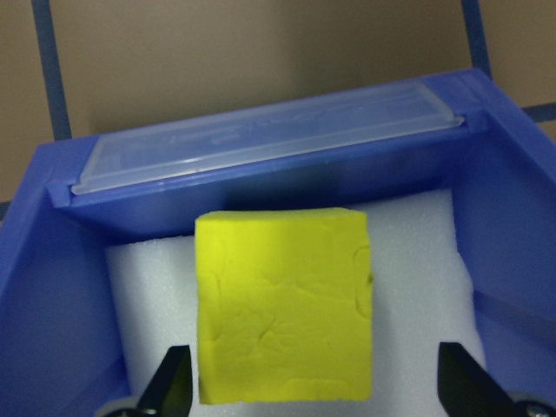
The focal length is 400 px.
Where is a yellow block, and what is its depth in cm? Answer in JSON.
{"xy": [284, 278], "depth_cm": 13.2}
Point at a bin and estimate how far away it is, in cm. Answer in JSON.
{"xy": [445, 130], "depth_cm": 15.9}
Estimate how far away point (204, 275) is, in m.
0.132
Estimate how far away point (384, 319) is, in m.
0.193
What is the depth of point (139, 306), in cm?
19.1
